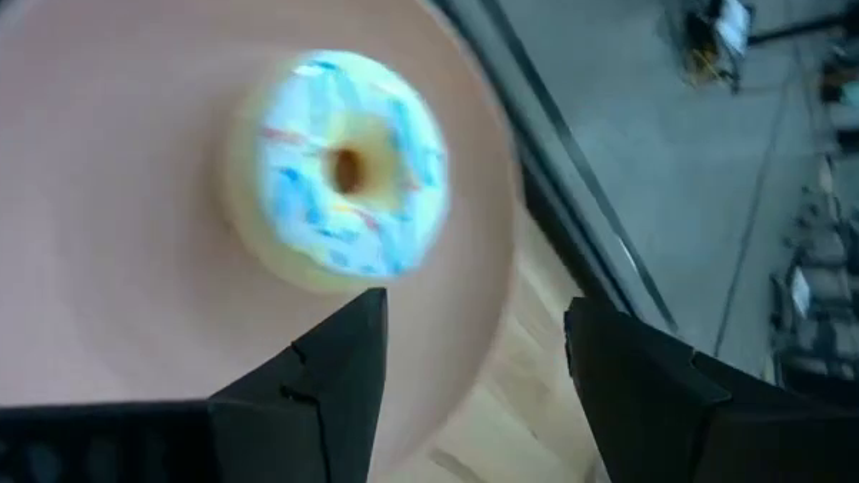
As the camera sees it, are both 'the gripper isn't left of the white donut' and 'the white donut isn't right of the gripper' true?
yes
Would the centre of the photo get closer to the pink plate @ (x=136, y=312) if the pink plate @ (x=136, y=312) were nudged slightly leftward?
no
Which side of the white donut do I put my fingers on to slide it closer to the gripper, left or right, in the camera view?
left
